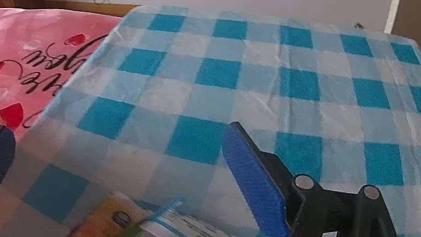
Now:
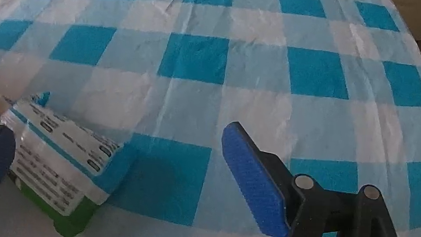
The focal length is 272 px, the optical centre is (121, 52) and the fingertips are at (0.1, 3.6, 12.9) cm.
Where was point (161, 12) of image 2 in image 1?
[264, 107]
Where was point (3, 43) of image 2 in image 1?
[106, 129]
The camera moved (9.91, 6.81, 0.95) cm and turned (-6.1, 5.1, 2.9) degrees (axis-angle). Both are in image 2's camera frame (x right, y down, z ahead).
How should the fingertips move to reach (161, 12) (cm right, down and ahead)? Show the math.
Same point in image 1: (264, 107)
Lens distortion: too large to triangulate
Estimated depth ≈ 29.1 cm
Right of the camera = (x - centre x) × depth / focal length = (161 - 121) × 29.1 / 272 = 4.3 cm
Down from the camera = (y - centre y) × depth / focal length = (12 - 52) × 29.1 / 272 = -4.3 cm
From the fingertips = (right, down, depth) - fingertips = (4.3, -4.3, 29.1) - (0.1, 3.6, 12.9) = (4.2, -7.9, 16.2) cm
Between the fingers? no
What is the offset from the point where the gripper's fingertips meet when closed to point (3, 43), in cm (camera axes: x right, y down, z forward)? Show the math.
Same point in image 1: (106, 129)
Lens distortion: too large to triangulate
Estimated depth ≈ 30.3 cm
Right of the camera ≈ -14.1 cm
Down from the camera ≈ -1.1 cm
From the fingertips = (right, down, depth) - fingertips = (-14.1, -1.1, 30.3) - (0.1, 3.6, 12.9) = (-14.2, -4.7, 17.4) cm
Between the fingers? no
